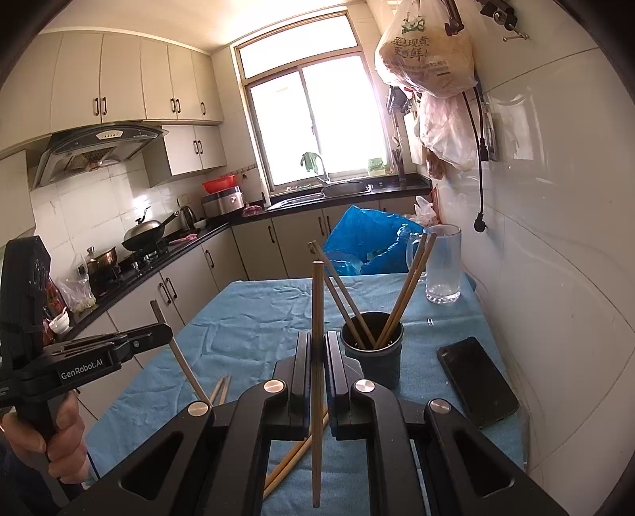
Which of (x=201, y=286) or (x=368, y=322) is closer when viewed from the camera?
(x=368, y=322)

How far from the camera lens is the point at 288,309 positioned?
22.89 inches

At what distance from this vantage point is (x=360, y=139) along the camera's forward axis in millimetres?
1815

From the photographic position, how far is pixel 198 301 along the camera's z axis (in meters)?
1.405

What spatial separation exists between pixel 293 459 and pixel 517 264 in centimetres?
56.3

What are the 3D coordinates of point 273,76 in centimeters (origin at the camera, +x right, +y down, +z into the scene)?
(-36.9, -185.0, 169.5)

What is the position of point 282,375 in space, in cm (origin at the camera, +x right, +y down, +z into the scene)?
(-1.2, 3.9, 8.9)

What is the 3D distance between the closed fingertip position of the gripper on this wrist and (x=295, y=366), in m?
0.038

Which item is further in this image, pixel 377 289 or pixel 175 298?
pixel 175 298

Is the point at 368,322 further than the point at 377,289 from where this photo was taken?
No

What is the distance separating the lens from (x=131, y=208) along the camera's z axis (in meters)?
1.400

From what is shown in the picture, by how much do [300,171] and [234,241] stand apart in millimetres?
904

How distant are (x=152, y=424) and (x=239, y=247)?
164.2cm

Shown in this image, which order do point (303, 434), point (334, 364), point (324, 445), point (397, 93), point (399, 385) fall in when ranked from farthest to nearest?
1. point (397, 93)
2. point (399, 385)
3. point (324, 445)
4. point (334, 364)
5. point (303, 434)

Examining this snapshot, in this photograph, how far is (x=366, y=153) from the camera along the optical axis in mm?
1861

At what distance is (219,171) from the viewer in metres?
2.149

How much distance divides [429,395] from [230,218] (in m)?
1.825

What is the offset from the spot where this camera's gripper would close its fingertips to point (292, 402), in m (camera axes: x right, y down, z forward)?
(-0.008, 0.007, -0.055)

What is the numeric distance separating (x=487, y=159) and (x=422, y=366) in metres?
0.512

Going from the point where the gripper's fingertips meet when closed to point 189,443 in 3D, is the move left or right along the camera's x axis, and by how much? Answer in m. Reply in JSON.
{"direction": "left", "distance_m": 0.036}

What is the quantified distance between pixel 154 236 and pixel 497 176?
165.7cm

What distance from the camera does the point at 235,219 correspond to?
1774mm

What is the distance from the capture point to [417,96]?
1.894 feet

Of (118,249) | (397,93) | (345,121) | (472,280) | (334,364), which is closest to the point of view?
(334,364)

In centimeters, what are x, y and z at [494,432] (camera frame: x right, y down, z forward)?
(22.8, 19.8, 19.3)

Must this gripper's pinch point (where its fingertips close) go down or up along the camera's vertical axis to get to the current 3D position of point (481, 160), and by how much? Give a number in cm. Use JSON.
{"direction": "up", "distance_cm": 32.5}

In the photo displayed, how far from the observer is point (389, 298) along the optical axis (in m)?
0.526
